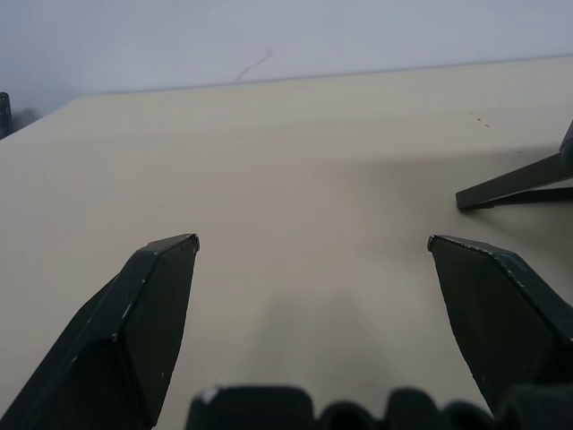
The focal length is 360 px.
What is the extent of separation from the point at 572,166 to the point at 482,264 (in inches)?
3.95

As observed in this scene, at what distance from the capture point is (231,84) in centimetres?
50.2

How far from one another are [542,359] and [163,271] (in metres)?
0.073

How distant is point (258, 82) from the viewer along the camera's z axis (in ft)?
1.618

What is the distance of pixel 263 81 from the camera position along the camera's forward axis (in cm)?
49.5

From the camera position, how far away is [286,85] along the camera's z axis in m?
0.474

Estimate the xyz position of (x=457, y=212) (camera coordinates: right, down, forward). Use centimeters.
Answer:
(10.5, -0.2, 21.5)

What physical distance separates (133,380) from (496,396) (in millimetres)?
71

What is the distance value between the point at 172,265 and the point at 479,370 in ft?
0.235

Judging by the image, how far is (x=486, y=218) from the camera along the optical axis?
208mm

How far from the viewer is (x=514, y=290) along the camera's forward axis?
0.222ft

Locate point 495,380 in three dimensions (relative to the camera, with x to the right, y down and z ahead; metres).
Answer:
(0.043, 0.034, 0.071)

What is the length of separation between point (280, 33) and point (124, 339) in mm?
472

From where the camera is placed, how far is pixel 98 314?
6.1 centimetres

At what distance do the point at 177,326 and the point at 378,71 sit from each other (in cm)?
47.3

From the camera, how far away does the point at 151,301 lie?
69 millimetres

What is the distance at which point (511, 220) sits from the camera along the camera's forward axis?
20.4cm

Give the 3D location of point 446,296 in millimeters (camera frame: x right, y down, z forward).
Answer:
(42, 21, 93)
